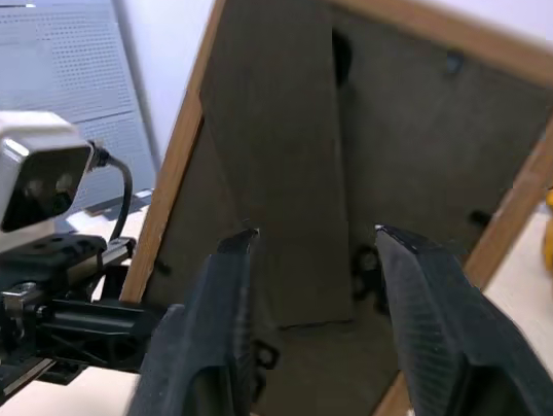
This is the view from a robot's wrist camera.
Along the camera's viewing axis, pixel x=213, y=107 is 15.3 cm out.
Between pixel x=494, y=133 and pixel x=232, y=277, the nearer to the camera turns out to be pixel x=232, y=277.
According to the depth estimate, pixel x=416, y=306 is 7.3 cm from the camera.
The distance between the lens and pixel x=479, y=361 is 5.7 cm.
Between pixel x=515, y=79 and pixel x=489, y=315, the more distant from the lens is pixel x=515, y=79.
